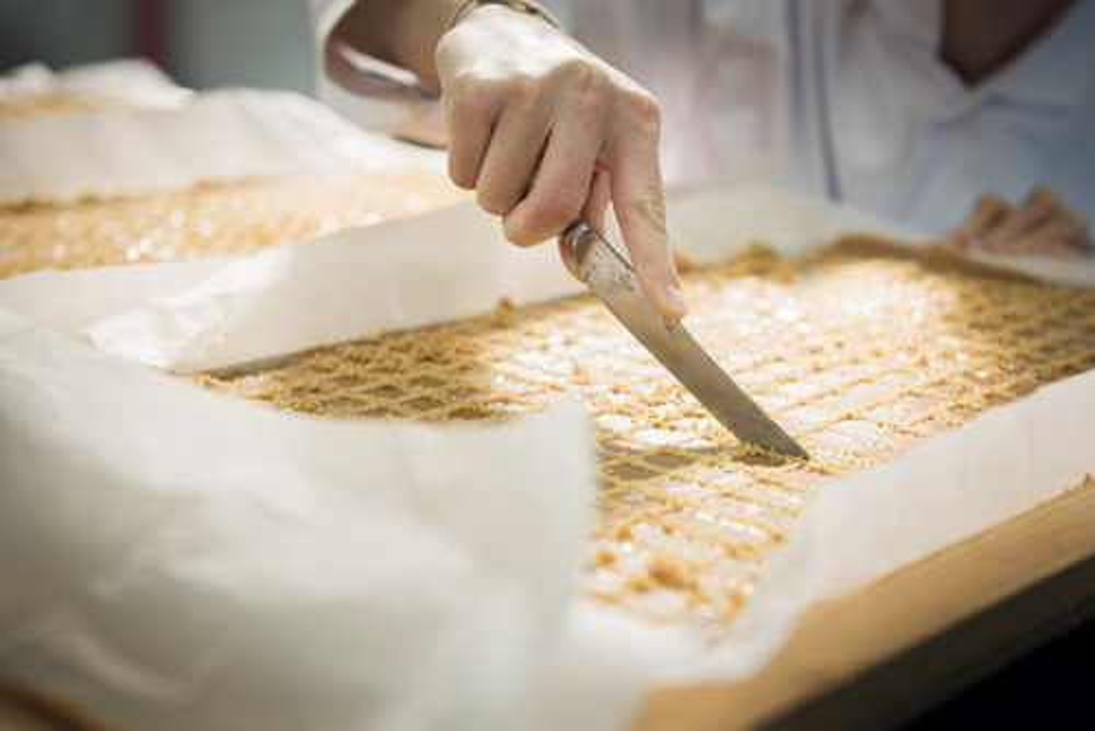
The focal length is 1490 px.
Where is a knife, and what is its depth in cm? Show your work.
Location: (673, 342)
Edge pixels: (563, 230), (802, 458)
Size in the image = √((802 − 563)² + (458 − 230)²) = 330 px
Physical size ≈ 12.0 cm
Distance = focal length × physical size / size in the image = 1490 × 12.0 / 330 = 54.2 cm
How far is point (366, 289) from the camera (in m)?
0.66
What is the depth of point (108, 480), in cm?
42.2
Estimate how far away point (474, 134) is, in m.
0.58
